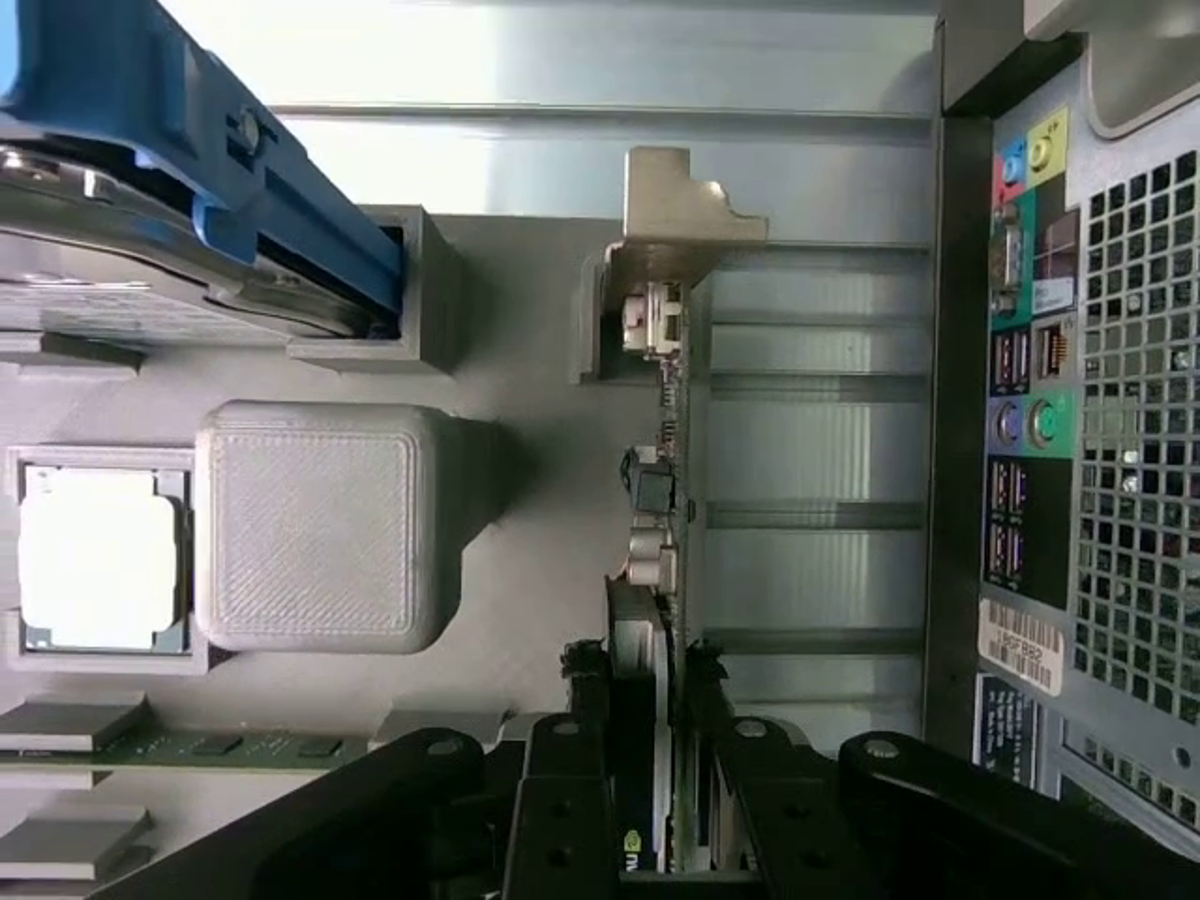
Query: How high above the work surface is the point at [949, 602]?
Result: Around 0.6 in.
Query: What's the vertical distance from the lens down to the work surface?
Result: Around 8.9 in.
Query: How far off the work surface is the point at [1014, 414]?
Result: Around 1.2 in.
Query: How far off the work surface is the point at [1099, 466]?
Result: Around 2.5 in.
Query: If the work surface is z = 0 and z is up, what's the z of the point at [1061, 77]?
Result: Around 1.9 in.
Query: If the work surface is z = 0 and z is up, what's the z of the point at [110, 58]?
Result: Around 6.1 in.
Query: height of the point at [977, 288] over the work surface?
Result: Around 0.7 in.
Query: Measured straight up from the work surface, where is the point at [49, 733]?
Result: Around 0.9 in.
